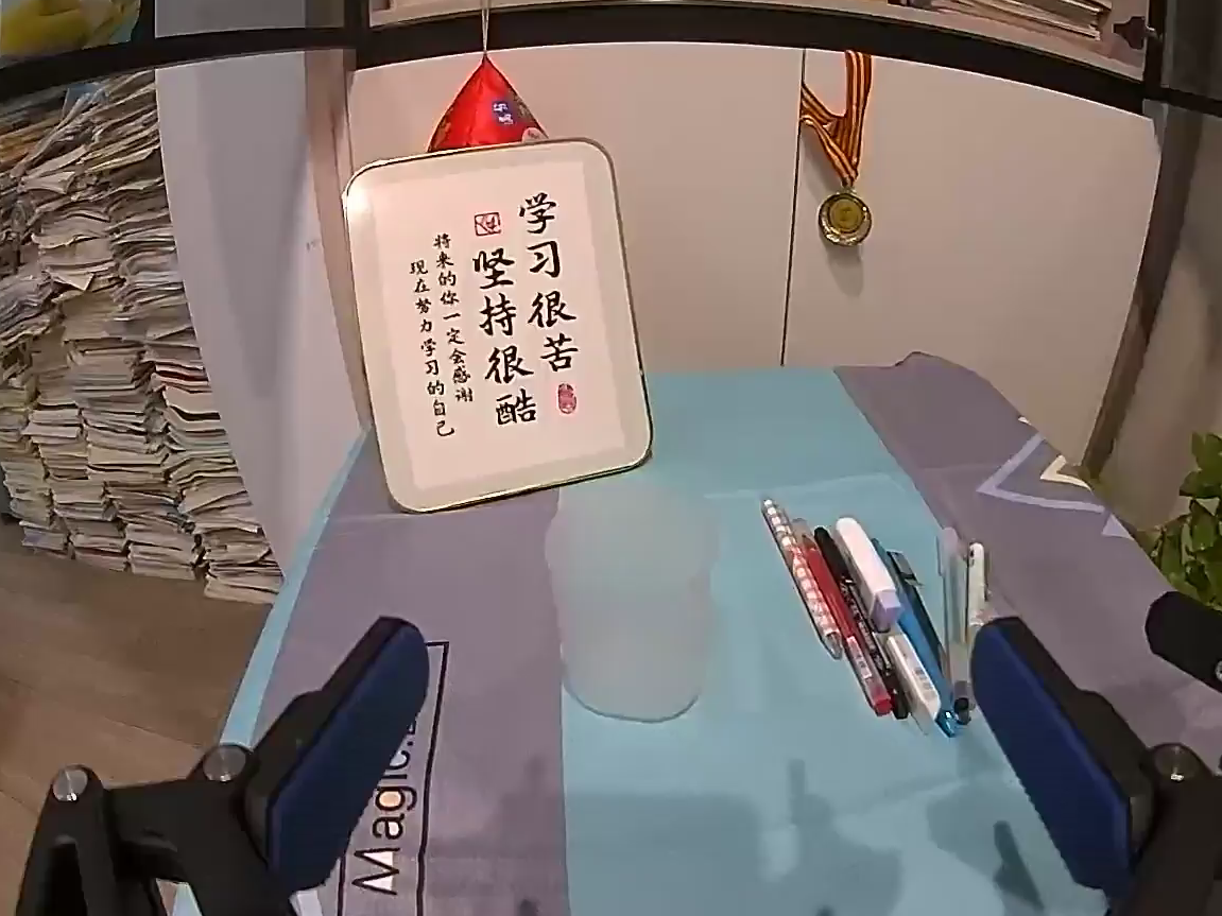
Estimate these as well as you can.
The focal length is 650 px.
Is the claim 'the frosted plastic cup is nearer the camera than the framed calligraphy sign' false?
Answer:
no
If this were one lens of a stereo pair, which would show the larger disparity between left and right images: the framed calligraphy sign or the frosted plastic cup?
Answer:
the frosted plastic cup
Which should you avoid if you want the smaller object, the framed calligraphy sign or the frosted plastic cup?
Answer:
the framed calligraphy sign
